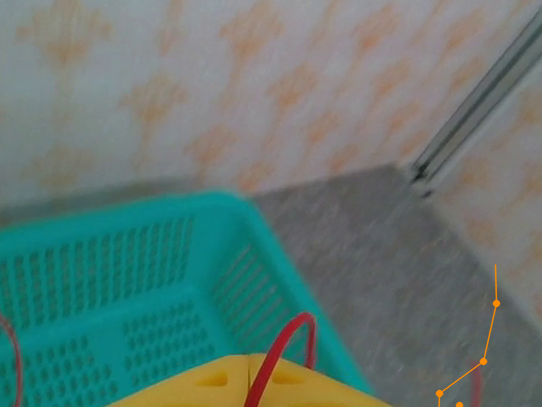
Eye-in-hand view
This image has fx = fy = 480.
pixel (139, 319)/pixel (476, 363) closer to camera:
pixel (139, 319)
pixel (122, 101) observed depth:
357 millimetres
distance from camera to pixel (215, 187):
520 millimetres
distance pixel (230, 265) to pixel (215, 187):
125 millimetres
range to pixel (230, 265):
421 millimetres
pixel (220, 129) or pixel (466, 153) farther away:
pixel (466, 153)
